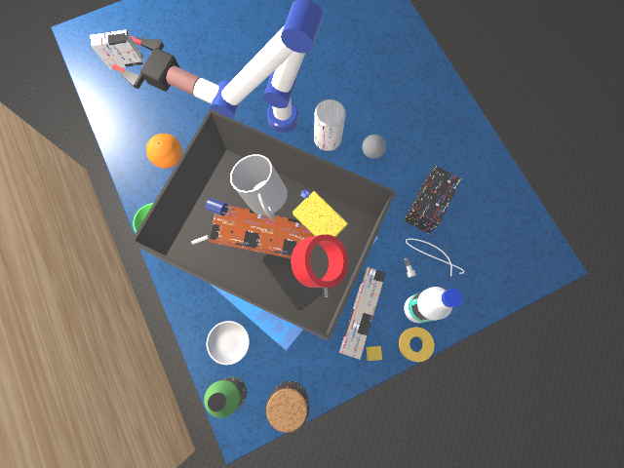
[INFO] viewer distance to the plug seen at (217, 207) (metres): 0.823
[INFO] how much farther the surface at (574, 161) is than the surface at (45, 371) (metres): 0.892
[INFO] lens-to-ball seen at (373, 146) distance (metres): 0.963
[INFO] the surface at (278, 424) range from camera (metres): 0.737
